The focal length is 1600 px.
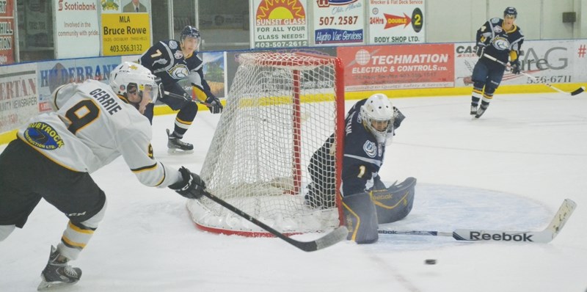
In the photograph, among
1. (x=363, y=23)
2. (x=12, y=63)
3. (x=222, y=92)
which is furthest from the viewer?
(x=363, y=23)

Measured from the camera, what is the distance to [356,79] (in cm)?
2272

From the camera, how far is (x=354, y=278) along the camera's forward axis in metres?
6.96

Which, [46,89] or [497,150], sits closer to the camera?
[497,150]

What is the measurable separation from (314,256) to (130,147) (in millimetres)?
1646

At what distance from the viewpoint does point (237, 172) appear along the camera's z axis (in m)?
9.11

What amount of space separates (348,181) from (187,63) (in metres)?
5.75

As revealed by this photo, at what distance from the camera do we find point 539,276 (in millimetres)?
6926

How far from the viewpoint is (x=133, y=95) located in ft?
21.9

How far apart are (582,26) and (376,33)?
4.72m

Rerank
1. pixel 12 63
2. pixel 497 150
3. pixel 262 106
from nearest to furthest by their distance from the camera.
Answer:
pixel 262 106
pixel 497 150
pixel 12 63

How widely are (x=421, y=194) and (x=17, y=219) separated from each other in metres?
4.37

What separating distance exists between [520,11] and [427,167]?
1708 centimetres

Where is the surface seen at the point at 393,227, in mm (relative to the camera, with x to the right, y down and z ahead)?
(539, 440, 8617)

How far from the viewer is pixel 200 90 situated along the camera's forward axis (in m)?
14.0

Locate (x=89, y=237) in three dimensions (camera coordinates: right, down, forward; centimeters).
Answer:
(-86, 38, 674)

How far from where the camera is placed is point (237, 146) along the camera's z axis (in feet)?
30.1

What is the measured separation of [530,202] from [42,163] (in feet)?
14.3

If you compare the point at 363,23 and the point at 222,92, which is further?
the point at 363,23

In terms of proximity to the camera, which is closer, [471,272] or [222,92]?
[471,272]

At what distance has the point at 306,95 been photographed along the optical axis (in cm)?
942

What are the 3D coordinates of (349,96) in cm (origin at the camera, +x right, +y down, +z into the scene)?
(79, -70, 2250)

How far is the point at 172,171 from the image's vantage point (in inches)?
259
